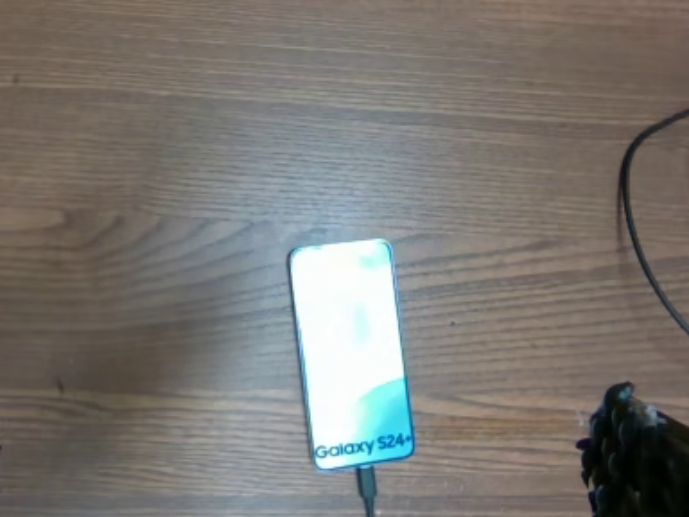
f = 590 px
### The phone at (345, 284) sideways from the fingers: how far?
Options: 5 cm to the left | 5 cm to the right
5 cm to the right

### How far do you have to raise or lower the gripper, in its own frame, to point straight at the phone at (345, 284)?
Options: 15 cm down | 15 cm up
15 cm down

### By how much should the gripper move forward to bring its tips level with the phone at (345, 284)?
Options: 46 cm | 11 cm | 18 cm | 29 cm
29 cm

